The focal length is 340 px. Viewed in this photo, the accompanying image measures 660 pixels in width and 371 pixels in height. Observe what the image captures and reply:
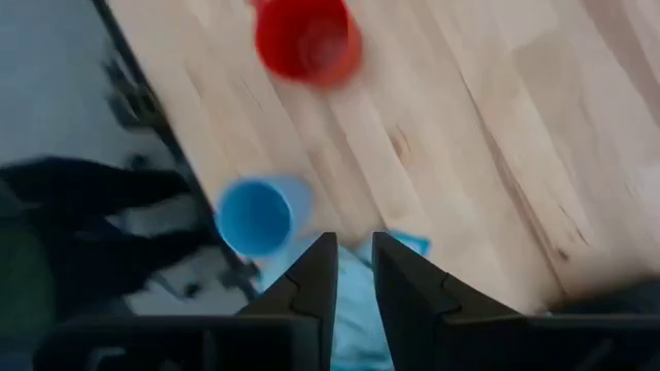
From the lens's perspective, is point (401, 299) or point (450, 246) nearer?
point (401, 299)

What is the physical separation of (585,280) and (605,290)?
0.066 ft

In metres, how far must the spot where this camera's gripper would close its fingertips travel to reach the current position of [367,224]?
0.28

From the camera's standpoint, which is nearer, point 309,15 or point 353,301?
point 309,15

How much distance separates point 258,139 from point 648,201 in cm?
40.2

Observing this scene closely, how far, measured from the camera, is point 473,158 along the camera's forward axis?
1.133ft

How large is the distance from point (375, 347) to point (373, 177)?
0.19 meters

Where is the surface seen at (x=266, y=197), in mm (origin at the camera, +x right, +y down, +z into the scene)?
(-67, 11, 372)

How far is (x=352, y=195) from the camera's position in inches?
15.19

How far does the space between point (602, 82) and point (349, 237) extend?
0.952 ft

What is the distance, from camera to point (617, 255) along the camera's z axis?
327mm

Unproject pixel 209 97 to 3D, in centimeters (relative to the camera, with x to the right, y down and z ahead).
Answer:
(-14.4, -11.1, 41.1)

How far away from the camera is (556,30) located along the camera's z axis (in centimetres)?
30.8

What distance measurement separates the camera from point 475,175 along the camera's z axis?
34.8cm

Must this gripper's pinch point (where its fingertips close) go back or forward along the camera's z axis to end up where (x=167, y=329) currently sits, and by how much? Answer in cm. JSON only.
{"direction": "back", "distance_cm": 7.4}

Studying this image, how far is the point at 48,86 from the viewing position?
1.44 m

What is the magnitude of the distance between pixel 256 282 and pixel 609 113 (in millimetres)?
423

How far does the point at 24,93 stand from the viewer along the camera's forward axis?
58.37 inches

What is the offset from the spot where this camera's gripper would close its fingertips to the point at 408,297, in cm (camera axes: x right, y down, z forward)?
(0.7, 0.5, -3.7)

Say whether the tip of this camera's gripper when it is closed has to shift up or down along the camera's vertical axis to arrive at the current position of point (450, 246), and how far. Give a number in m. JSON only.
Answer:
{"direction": "down", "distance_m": 0.047}

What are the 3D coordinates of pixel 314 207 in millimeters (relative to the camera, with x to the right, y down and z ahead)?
(-16, 24, 400)

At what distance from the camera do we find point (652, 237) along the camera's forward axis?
317mm

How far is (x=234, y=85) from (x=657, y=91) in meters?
0.42

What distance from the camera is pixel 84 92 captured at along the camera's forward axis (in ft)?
4.58

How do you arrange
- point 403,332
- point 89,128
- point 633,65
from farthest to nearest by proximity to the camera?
point 89,128
point 633,65
point 403,332

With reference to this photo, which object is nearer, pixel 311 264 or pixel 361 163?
pixel 311 264

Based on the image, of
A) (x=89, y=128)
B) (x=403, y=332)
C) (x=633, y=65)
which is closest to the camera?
(x=403, y=332)
